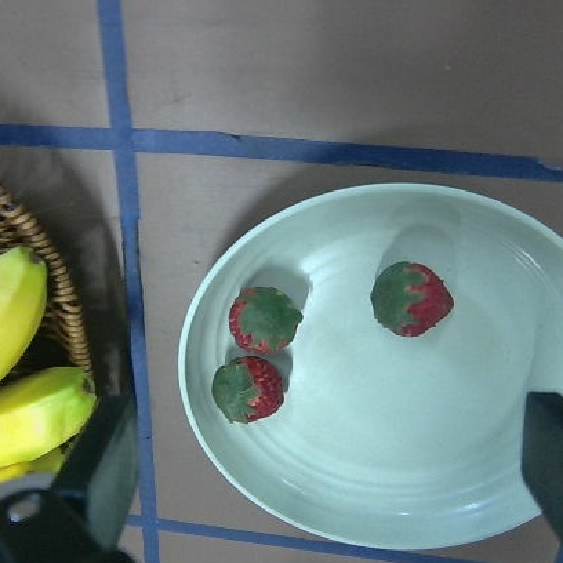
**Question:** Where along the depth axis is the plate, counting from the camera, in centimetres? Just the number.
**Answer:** 32.7

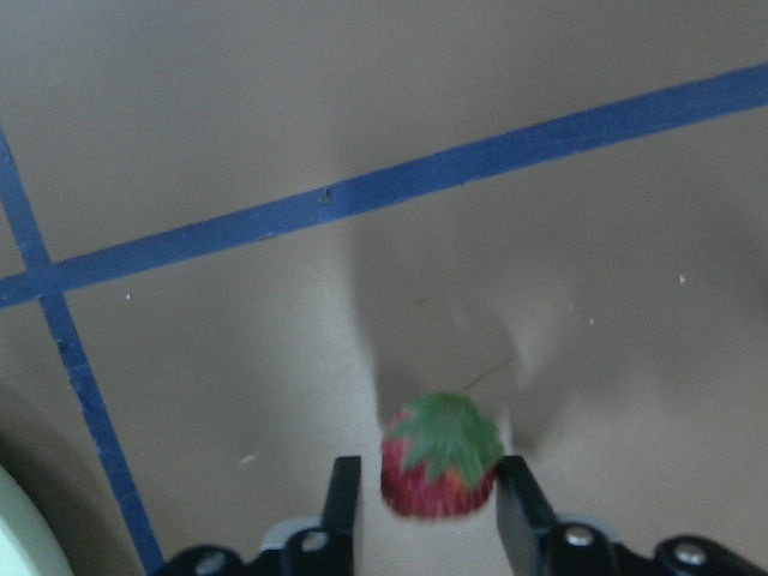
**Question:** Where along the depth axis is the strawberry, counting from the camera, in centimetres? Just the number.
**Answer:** 13.7

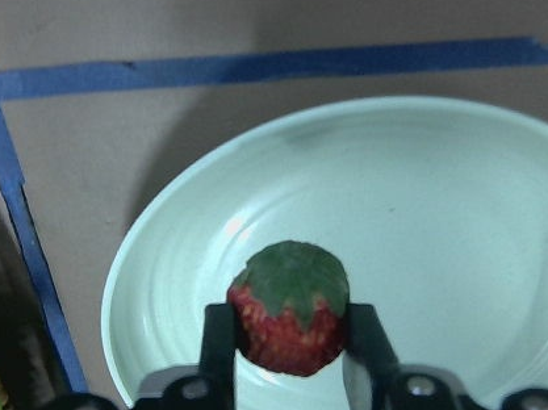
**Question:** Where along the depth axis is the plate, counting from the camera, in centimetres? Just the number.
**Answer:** 21.8

